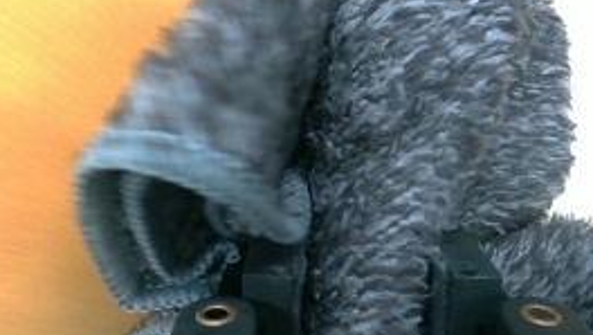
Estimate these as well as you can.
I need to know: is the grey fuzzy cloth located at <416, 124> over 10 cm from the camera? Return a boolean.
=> false
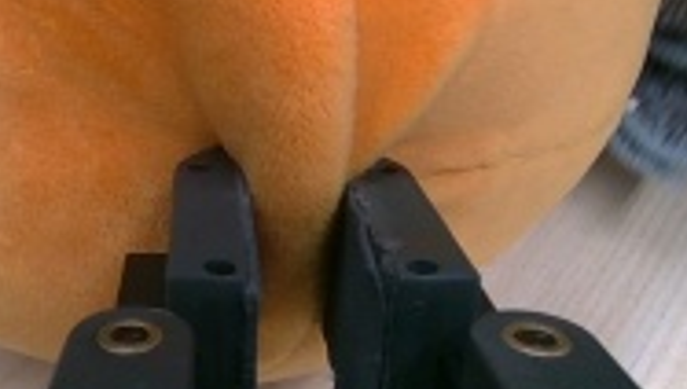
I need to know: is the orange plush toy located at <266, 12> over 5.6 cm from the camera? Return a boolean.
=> true
